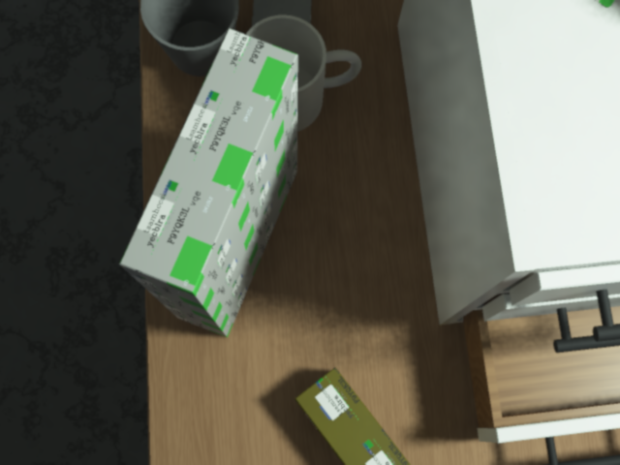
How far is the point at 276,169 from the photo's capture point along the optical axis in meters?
0.68

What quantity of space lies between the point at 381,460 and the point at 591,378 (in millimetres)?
220

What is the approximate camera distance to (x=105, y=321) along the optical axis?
1659 mm

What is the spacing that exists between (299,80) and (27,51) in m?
1.13

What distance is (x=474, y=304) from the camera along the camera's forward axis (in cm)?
66.9

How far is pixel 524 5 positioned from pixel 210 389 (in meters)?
0.45

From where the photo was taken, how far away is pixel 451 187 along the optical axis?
68.4 centimetres

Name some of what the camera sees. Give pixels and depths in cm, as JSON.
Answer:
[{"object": "box", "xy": [221, 186], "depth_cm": 54.6}, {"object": "cup", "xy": [190, 29], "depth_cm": 86.2}]

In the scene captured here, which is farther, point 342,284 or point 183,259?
point 342,284

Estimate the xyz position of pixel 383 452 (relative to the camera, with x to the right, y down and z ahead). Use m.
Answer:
(0.065, 0.196, 0.729)

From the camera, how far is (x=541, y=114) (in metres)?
0.55

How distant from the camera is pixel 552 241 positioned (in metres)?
0.53

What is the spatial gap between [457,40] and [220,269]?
0.807 feet

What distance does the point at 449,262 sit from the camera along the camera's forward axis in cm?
72.1

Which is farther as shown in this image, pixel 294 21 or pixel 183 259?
pixel 294 21

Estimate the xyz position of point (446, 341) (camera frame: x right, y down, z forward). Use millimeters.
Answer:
(132, 106, 796)

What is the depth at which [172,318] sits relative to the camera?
797 millimetres
